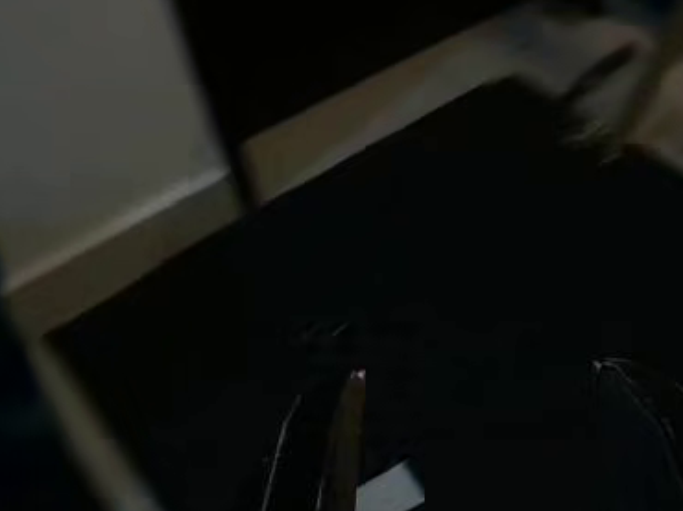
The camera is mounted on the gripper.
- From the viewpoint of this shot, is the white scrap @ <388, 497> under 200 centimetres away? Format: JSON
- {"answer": true}
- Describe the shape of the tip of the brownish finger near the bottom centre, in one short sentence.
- It is narrow and tapers to a point at the top.
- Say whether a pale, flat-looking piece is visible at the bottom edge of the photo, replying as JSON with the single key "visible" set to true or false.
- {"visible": true}
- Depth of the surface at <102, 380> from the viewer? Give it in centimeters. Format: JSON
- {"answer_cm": 100}
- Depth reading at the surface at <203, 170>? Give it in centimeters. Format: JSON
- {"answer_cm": 111}
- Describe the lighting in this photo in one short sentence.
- The photo is very dim, with much of the scene lost in near-black shadow.
